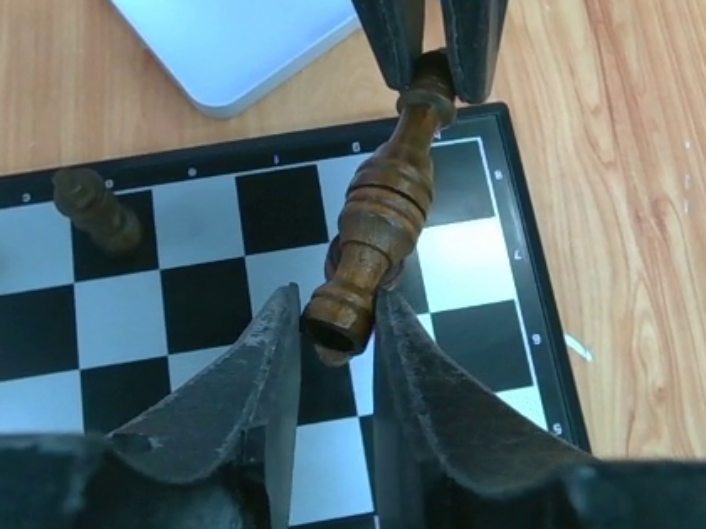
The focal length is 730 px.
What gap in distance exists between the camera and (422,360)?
0.343 feet

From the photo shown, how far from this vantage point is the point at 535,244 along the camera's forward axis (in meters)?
0.273

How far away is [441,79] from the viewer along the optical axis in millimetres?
164

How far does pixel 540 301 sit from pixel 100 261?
162mm

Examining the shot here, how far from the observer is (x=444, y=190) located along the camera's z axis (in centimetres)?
27.6

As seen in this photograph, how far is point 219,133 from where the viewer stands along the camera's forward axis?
0.976 ft

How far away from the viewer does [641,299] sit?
285mm

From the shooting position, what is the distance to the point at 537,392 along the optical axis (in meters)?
0.260

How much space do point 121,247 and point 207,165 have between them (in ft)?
0.146

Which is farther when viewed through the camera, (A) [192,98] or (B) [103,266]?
(A) [192,98]

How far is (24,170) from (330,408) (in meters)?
0.158

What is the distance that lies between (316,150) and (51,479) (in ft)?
0.823

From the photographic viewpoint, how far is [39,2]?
1.016 ft

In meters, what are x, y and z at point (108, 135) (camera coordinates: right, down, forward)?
(-0.101, -0.054, 0.296)

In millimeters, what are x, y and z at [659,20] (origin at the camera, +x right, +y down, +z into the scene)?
(134, -107, 312)

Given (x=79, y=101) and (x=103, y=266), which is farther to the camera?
(x=79, y=101)

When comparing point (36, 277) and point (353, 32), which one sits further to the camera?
point (353, 32)

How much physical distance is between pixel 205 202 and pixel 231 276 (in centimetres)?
3.0

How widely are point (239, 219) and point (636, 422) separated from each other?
16.6 cm

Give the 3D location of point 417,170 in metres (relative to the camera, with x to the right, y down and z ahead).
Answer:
(0.013, -0.020, 0.150)

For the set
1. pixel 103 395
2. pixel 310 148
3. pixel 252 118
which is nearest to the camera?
pixel 103 395

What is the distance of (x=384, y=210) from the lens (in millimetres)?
146

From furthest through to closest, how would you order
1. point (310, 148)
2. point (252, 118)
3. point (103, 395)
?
1. point (252, 118)
2. point (310, 148)
3. point (103, 395)
